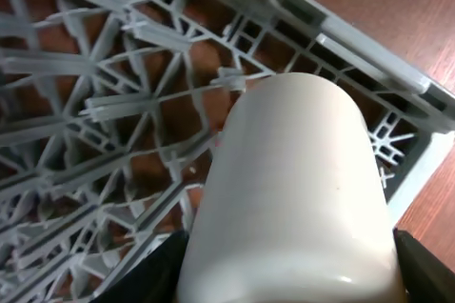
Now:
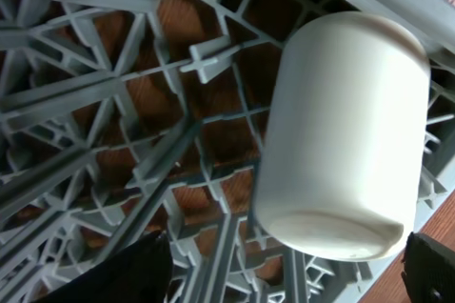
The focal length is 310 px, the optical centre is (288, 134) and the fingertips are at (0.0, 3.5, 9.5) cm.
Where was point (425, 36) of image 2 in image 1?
[376, 69]
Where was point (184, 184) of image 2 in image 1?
[197, 185]
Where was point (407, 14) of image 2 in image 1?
[358, 53]
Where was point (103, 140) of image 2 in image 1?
[138, 146]
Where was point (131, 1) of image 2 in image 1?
[174, 43]
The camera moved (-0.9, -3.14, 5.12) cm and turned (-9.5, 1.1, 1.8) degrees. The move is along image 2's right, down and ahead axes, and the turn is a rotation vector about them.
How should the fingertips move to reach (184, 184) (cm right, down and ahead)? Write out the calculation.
In image 1: (197, 185)
Lens distortion: small
Corrected for the turn = (197, 185) rotated by (9.5, -1.1, -1.8) degrees = (193, 136)
Disparity in y = 136 - 184 = -48 px
Pixels from centre = 136 - 134 = 2 px
Depth = (focal length * move down - pixels from centre * move ahead) / disparity = (310 * (-3.14) - 2 * 5.12) / (-48) = (-973.4 - 10.24) / (-48) = -983.64 / (-48) = 20.5 cm
Right of the camera = (x - centre x) * depth / focal length = (184 - 288) * 20.5 / 310 = -6.9 cm
Down from the camera = (y - centre y) * depth / focal length = (184 - 134) * 20.5 / 310 = 3.3 cm
From the fingertips = (right, down, depth) - fingertips = (-6.9, 3.3, 20.5) - (0.0, 3.5, 9.5) = (-6.9, -0.2, 11.0) cm
Is that point where the fingertips would close? no
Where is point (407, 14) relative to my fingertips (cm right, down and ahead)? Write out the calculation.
In image 1: (358, 53)
Lens distortion: small
Corrected for the turn = (358, 53) rotated by (9.5, -1.1, -1.8) degrees = (352, -7)
Disparity in x = 352 - 407 = -55 px
Pixels from centre = 352 - 288 = 64 px
Depth = (focal length * move right - pixels from centre * move ahead) / disparity = (310 * (-0.9) - 64 * 5.12) / (-55) = (-279 - 327.68) / (-55) = -606.68 / (-55) = 11.0 cm
Right of the camera = (x - centre x) * depth / focal length = (407 - 288) * 11.0 / 310 = 4.2 cm
Down from the camera = (y - centre y) * depth / focal length = (14 - 134) * 11.0 / 310 = -4.3 cm
From the fingertips = (right, down, depth) - fingertips = (4.2, -4.3, 11.0) - (0.0, 3.5, 9.5) = (4.2, -7.8, 1.5) cm
Is that point where the fingertips would close? no
